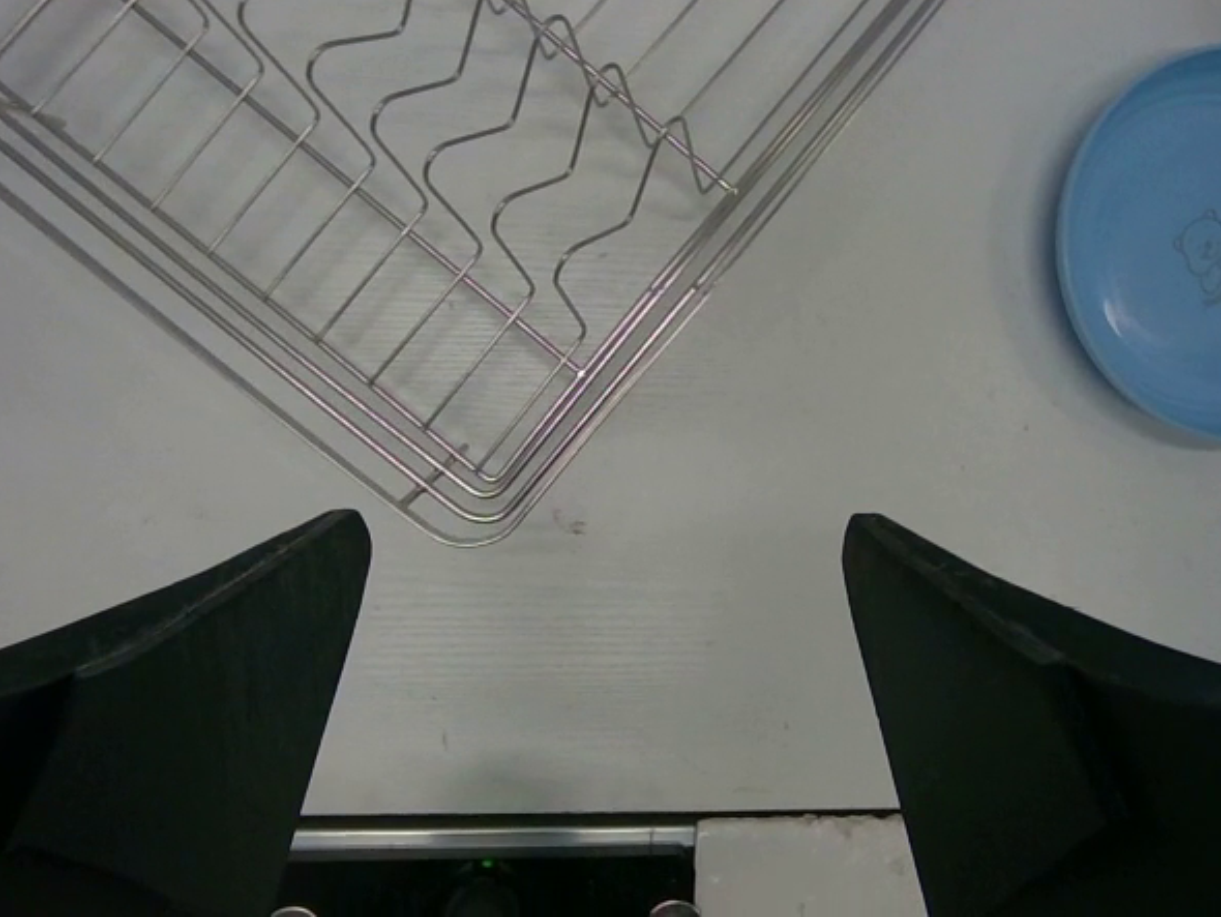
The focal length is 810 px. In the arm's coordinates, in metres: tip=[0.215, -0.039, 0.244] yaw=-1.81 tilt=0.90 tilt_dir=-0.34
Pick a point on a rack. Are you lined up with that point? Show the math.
Rack: pixel (365, 141)
Where the gripper would land if it went straight down: (560, 473)
Error right in the picture ≈ -0.090 m
Error up in the picture ≈ 0.150 m
Picture right, in the arm's axes = (cos(yaw), sin(yaw)) = (cos(-1.81), sin(-1.81)) = (-0.237, -0.972)
Picture up, in the arm's axes = (-sin(yaw), cos(yaw)) = (0.972, -0.237)
Move = error right × picture right + error up × picture up = -0.090 × (-0.237, -0.972) + 0.150 × (0.972, -0.237) = (0.167, 0.052) m
Target = tip + move = (0.215, -0.039) + (0.167, 0.052) = (0.382, 0.013) m
Distance to move = √(0.167² + 0.052²) = 0.175 m
Lined up (within 0.02 m)? 0.175 ≥ 0.02, so no
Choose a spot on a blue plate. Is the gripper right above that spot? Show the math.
Blue plate: pixel (1184, 201)
Where the gripper would land if it went straight down: (560, 473)
Error right in the picture ≈ 0.316 m
Error up in the picture ≈ 0.139 m
Picture right, in the arm's axes = (cos(yaw), sin(yaw)) = (cos(-1.81), sin(-1.81)) = (-0.237, -0.972)
Picture up, in the arm's axes = (-sin(yaw), cos(yaw)) = (0.972, -0.237)
Move = error right × picture right + error up × picture up = 0.316 × (-0.237, -0.972) + 0.139 × (0.972, -0.237) = (0.060, -0.340) m
Target = tip + move = (0.215, -0.039) + (0.060, -0.340) = (0.275, -0.379) m
Distance to move = √(0.060² + (-0.340)²) = 0.345 m
Lined up (within 0.02 m)? 0.345 ≥ 0.02, so no
